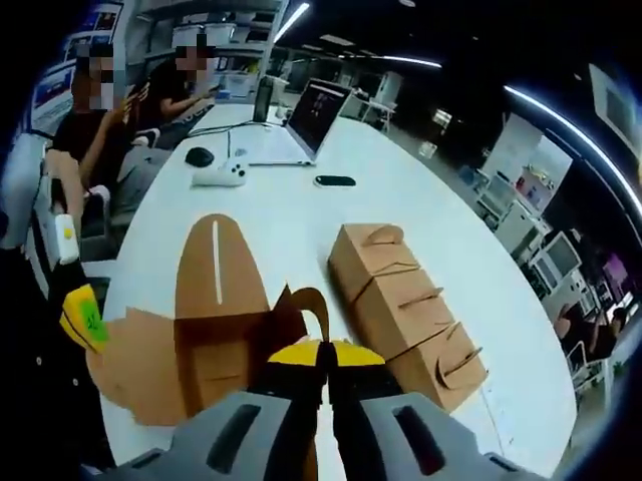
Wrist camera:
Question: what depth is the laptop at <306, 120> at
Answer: 64.4 cm

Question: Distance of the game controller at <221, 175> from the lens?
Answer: 41.0 cm

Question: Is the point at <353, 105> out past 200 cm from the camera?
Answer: yes

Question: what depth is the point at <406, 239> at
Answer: 46.8 cm

